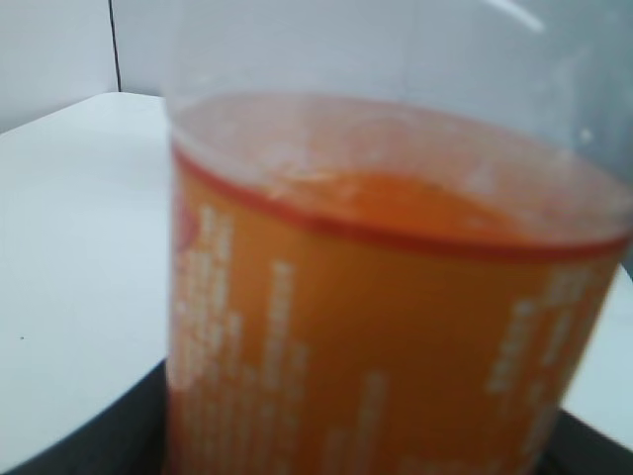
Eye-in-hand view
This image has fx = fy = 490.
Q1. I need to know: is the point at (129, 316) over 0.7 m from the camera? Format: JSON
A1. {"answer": false}

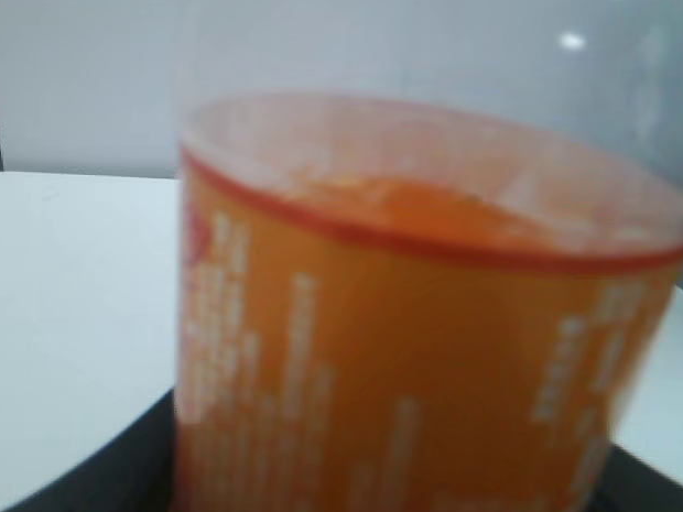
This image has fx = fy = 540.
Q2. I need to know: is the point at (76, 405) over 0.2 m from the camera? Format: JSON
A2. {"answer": true}

